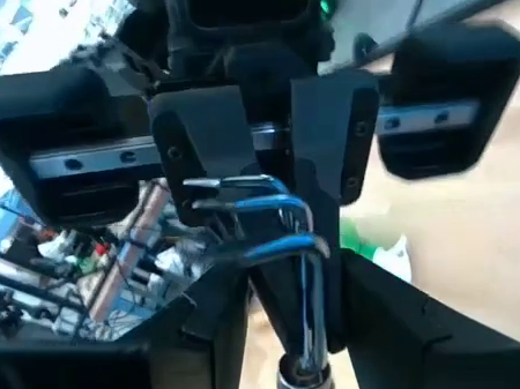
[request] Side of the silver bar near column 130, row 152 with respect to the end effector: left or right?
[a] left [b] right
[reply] [a] left
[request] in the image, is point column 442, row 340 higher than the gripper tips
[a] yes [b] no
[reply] [b] no
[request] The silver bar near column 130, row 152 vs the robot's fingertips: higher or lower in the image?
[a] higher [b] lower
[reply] [a] higher
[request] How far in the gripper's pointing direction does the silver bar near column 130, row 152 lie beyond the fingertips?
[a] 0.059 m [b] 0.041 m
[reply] [b] 0.041 m
